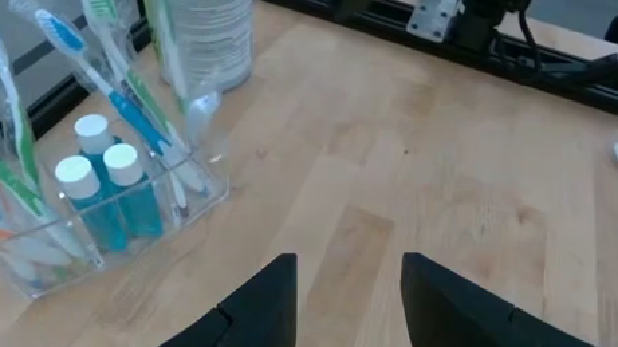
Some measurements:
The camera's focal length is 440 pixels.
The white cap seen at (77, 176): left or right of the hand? left
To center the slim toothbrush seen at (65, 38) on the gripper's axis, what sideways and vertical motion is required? 16.0 cm left, then 5.4 cm up
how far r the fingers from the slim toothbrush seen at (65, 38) 25.1 cm
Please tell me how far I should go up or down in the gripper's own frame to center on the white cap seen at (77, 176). 3.0 cm down
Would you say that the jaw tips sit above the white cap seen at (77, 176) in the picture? no
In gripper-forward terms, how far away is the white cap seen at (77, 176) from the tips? 17.0 cm
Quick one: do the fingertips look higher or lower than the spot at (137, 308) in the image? higher
